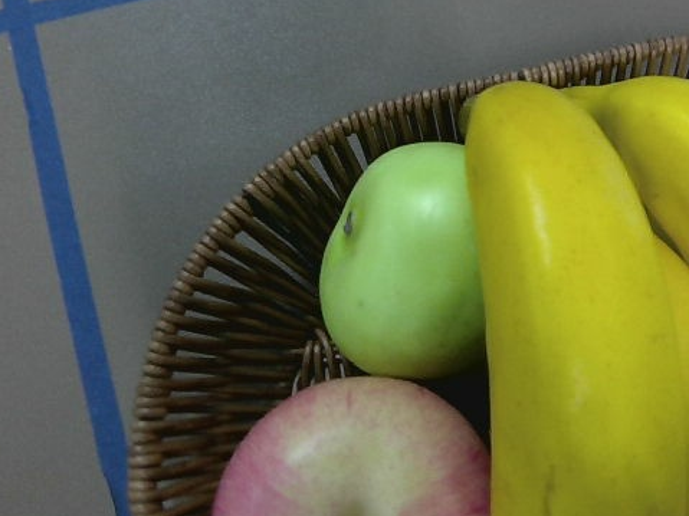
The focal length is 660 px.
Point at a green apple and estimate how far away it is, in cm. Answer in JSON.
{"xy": [400, 285], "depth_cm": 18.0}
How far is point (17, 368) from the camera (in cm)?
23.5
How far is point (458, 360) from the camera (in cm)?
18.6
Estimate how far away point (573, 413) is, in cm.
11.6
